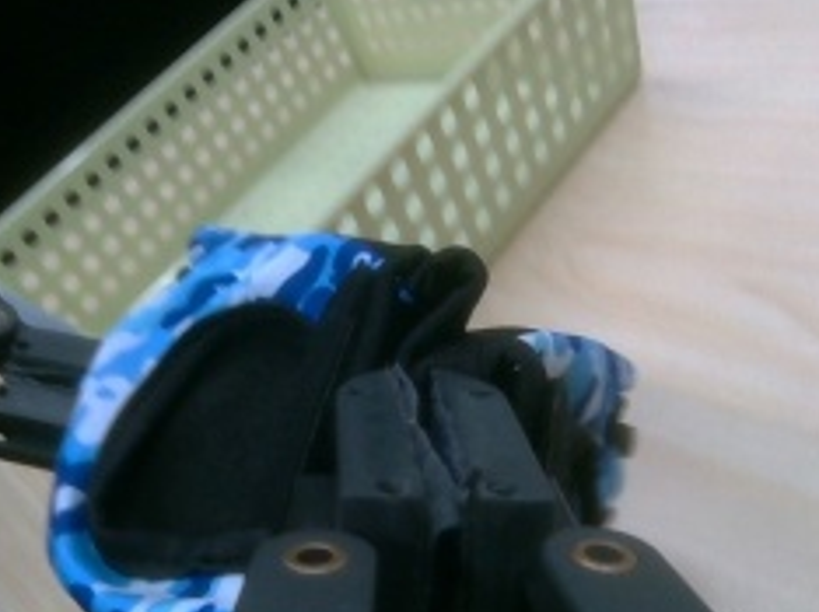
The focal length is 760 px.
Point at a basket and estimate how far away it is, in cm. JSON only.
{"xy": [383, 110], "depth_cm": 45.2}
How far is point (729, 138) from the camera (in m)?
0.306
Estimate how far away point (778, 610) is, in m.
0.190
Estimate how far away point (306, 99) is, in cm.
46.8
